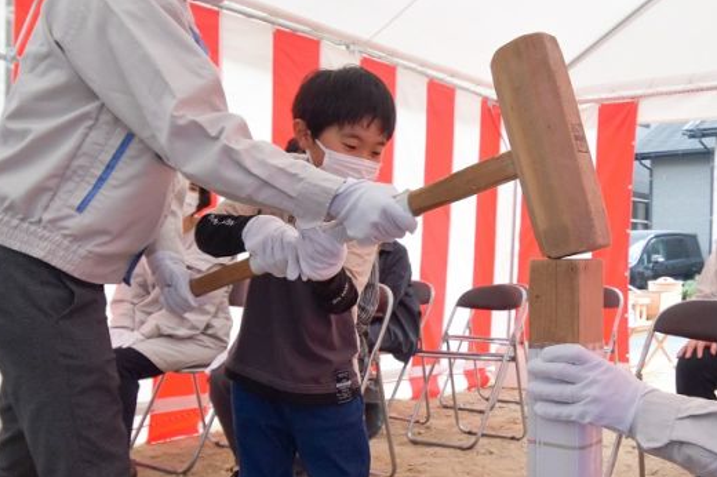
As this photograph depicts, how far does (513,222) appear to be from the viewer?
22.1ft

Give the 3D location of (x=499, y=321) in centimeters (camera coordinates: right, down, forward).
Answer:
(116, 68, 668)

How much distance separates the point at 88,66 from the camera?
4.98ft

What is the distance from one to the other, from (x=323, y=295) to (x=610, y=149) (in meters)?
5.17

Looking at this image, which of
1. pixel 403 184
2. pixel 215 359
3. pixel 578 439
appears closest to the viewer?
pixel 578 439

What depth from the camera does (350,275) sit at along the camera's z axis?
200 cm

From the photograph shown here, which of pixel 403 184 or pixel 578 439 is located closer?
pixel 578 439

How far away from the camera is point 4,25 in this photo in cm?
402

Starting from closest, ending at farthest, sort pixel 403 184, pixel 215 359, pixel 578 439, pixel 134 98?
pixel 578 439 < pixel 134 98 < pixel 215 359 < pixel 403 184

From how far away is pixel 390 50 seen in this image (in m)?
5.60

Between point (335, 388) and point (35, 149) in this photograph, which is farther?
point (335, 388)

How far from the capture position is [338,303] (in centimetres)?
191

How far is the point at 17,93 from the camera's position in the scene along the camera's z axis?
161 centimetres

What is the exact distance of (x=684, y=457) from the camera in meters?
1.04

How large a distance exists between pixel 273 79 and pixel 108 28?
358 cm

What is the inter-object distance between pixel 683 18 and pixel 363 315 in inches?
148

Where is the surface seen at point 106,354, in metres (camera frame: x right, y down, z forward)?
(-0.46, 0.22, 1.65)

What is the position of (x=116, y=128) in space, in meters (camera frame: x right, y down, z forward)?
(-0.41, -0.18, 1.56)

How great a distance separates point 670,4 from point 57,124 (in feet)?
16.4

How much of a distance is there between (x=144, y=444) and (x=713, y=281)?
3.07 meters

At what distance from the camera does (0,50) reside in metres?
3.98

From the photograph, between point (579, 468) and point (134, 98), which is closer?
point (579, 468)

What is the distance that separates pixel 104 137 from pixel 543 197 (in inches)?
31.8
